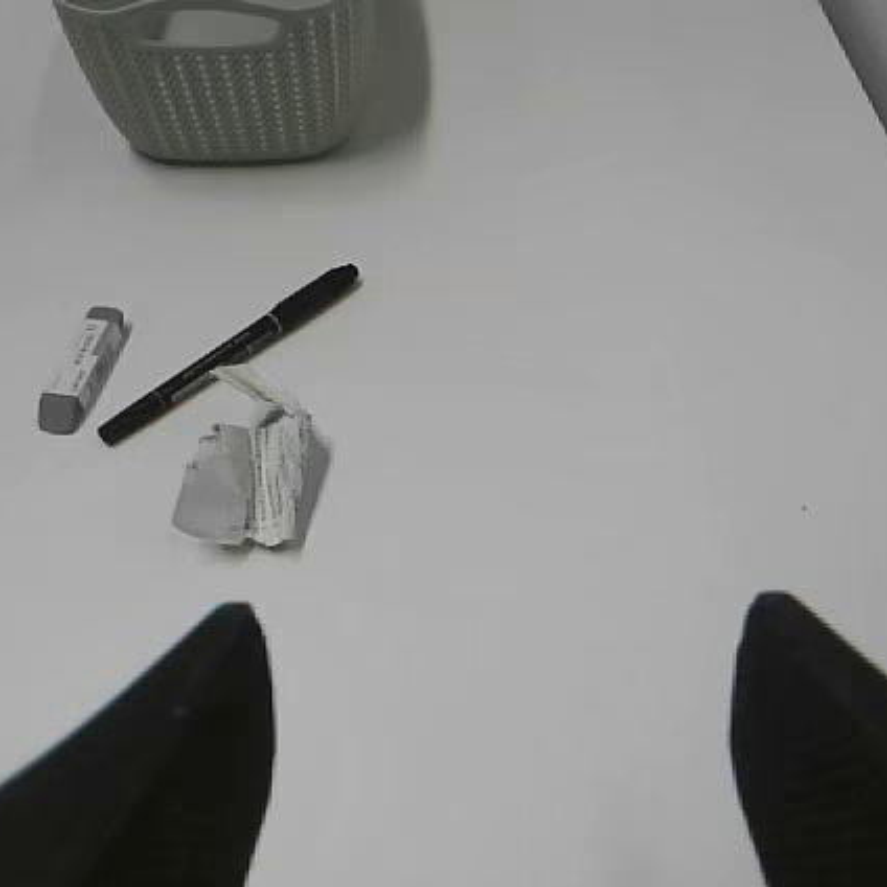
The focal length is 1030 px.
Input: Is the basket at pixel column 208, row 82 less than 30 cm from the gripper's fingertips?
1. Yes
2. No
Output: 2
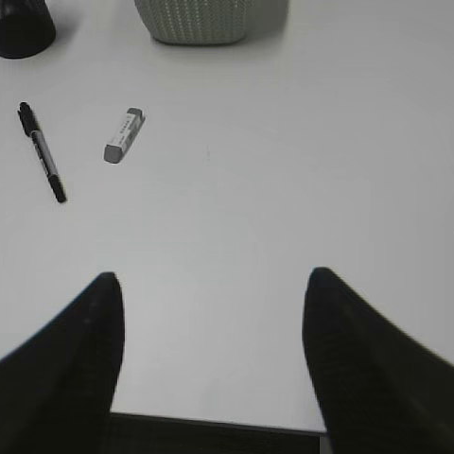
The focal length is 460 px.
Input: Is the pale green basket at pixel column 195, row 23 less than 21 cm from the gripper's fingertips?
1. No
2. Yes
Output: 1
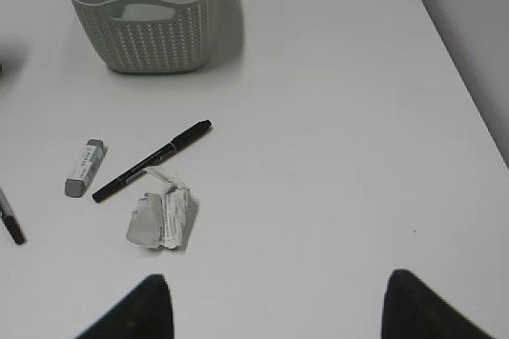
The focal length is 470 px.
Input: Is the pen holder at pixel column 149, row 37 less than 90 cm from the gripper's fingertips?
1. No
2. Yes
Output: 2
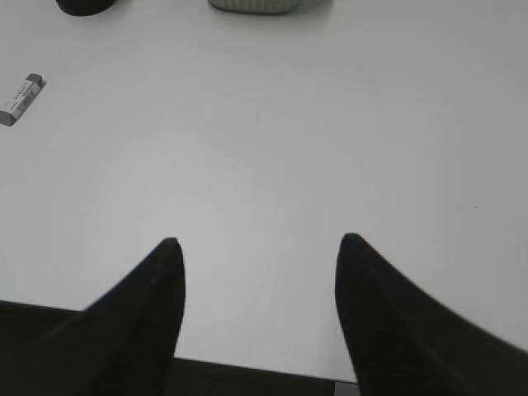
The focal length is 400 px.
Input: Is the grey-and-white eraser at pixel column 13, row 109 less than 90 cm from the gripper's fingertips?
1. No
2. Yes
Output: 2
